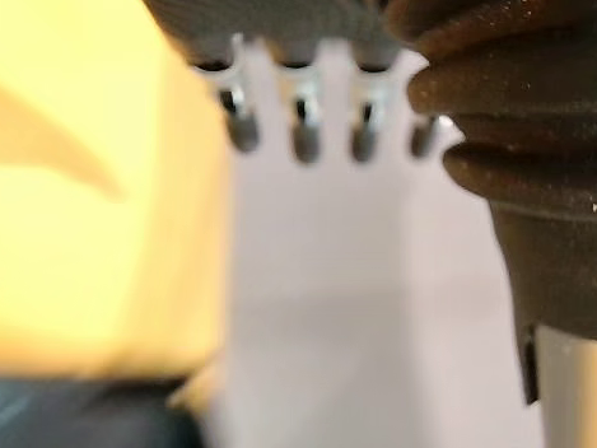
Input: Camera-to-point 213,54 range?
a: 117 mm
b: 323 mm
c: 70 mm
d: 194 mm
Output: a
Input: checking depth order, point 96,327 or point 251,113 nearer the camera?
a: point 251,113
b: point 96,327
Output: a
Input: For this image, determine the depth of point 73,56.
a: 102 mm
b: 188 mm
Output: b
Input: How far from the camera would you say point 59,354 is?
a: 600 mm
b: 88 mm
c: 316 mm
d: 167 mm
Output: d
